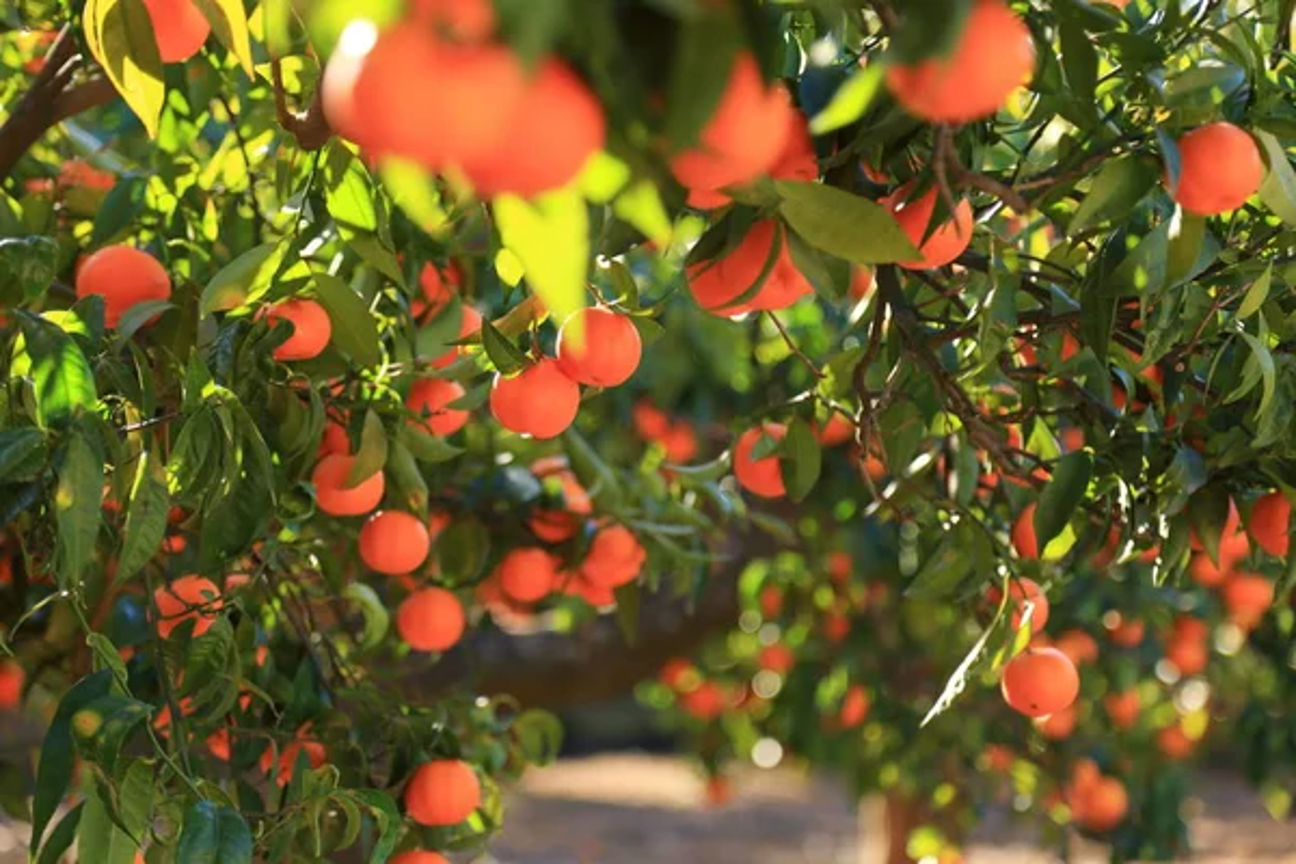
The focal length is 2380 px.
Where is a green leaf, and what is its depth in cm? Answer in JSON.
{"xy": [61, 750], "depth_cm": 126.0}
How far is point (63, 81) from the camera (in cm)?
167.0
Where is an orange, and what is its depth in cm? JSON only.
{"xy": [439, 109], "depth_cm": 83.2}
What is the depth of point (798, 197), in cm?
110.8
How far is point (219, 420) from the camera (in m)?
1.339
